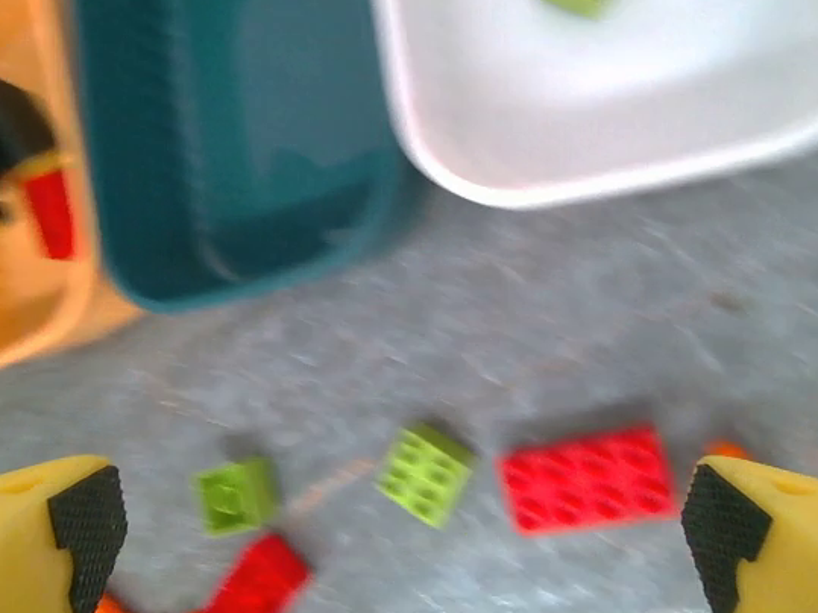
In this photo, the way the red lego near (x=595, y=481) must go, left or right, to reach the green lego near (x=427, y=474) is left.
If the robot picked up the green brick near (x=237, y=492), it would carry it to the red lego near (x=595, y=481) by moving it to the right in the frame.
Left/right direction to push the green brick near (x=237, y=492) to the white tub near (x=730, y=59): right.
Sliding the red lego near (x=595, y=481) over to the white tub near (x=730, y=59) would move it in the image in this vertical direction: up.
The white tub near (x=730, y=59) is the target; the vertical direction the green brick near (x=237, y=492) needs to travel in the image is up.
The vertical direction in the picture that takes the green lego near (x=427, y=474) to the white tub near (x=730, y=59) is up.
